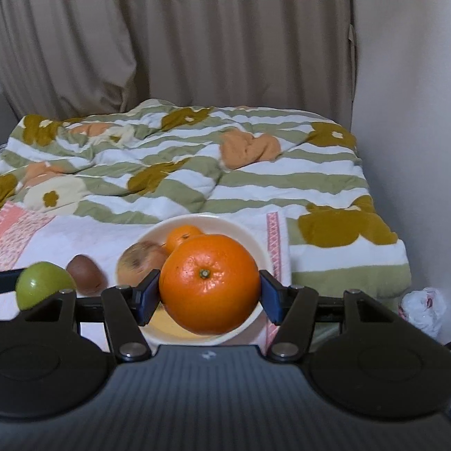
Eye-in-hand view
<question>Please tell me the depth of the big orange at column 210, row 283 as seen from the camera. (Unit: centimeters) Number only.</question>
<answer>11.3</answer>
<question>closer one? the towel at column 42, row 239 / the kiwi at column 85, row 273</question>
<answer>kiwi</answer>
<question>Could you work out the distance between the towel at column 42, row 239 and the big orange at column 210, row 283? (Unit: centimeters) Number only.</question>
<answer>45.9</answer>
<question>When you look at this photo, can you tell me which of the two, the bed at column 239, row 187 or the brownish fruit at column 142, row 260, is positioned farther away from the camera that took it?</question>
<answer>bed</answer>
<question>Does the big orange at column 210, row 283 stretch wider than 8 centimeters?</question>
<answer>no</answer>
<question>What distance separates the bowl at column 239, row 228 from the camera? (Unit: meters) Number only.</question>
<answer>0.361</answer>
